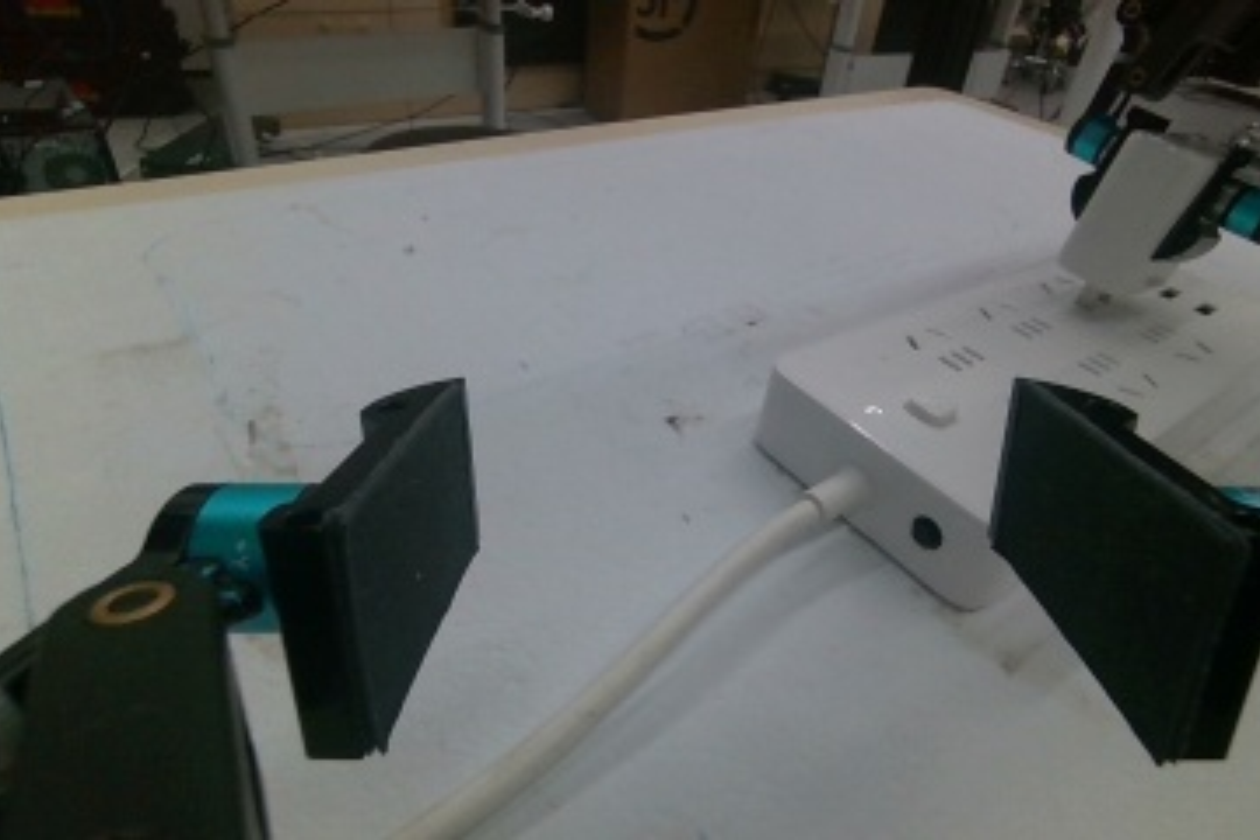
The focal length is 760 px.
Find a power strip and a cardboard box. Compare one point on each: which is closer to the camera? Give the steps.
Power strip: pixel (887, 397), depth ≈ 21.9 cm
Cardboard box: pixel (670, 47), depth ≈ 250.1 cm
Depths: 21.9 < 250.1
Answer: power strip
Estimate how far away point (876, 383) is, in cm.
22.4
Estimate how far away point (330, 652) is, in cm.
7.1
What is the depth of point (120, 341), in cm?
25.2
